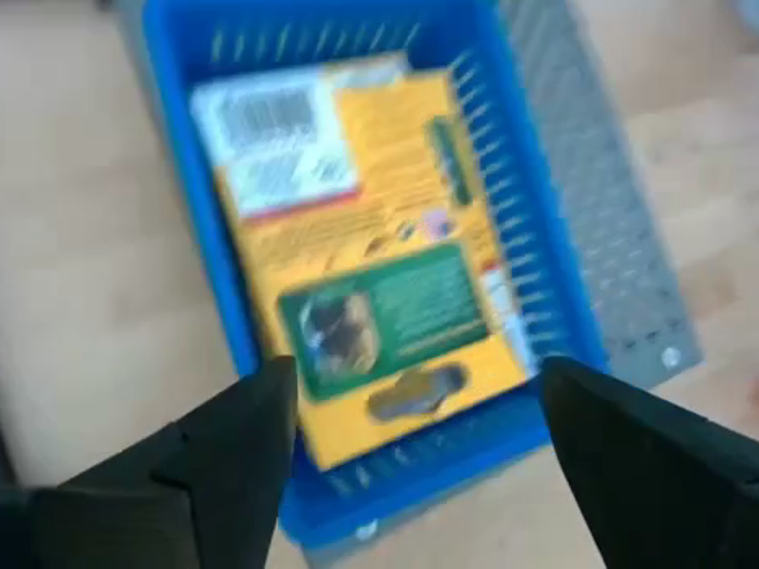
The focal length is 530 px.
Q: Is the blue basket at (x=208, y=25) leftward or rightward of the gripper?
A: left
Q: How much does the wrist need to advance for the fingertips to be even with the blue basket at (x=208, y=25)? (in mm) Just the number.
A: 135
